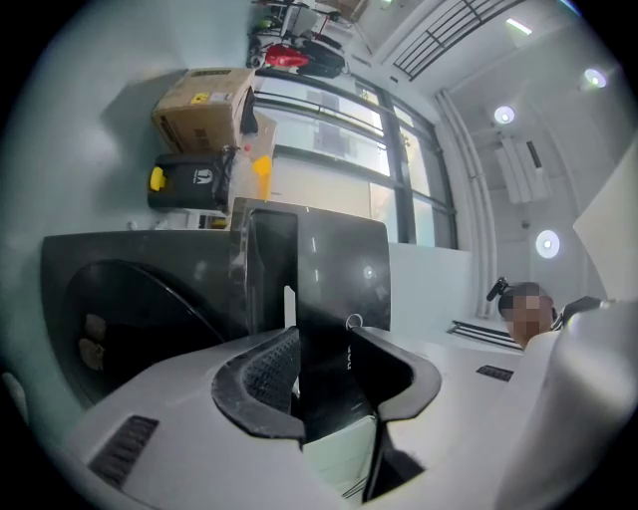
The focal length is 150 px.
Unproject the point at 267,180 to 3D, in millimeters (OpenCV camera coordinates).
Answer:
(-313, -405, 788)

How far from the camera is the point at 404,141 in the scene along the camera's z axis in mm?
2186

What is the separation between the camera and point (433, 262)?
1.840m

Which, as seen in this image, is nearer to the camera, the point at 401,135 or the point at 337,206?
the point at 337,206

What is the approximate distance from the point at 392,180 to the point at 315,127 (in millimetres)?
1322

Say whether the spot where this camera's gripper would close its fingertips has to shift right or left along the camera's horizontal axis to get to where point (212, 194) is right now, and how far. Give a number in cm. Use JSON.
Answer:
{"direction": "left", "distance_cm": 55.8}

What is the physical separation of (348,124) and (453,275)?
2.944 m

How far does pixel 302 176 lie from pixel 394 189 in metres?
1.457

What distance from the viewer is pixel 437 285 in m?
1.865

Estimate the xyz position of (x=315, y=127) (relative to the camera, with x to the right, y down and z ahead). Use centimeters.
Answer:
(-9.6, -164.7, 166.1)

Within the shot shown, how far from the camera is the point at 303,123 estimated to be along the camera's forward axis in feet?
5.274

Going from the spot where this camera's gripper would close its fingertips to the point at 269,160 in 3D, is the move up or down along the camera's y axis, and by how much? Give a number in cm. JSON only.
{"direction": "up", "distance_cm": 59.8}

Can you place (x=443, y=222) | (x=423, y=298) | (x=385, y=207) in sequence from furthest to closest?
1. (x=443, y=222)
2. (x=385, y=207)
3. (x=423, y=298)

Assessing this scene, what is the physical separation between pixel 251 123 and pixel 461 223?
169.21 inches

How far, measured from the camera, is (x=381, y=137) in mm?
2096

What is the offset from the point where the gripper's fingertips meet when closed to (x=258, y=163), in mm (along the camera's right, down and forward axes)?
(-401, -594, 703)

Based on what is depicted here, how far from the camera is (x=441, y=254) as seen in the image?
1935 mm

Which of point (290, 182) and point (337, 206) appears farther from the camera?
point (337, 206)

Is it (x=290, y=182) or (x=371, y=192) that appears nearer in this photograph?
(x=290, y=182)

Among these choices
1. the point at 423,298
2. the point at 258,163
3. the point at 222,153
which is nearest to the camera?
the point at 222,153

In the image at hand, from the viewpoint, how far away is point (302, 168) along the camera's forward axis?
1.606 m

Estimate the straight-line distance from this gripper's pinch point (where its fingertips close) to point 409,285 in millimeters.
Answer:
1864

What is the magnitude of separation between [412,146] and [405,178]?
126.8 cm

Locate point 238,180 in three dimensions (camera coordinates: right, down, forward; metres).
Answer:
(-0.430, -0.364, 0.676)

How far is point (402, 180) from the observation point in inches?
81.94

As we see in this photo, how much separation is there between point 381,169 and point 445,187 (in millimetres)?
2318

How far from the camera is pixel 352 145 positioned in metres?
1.855
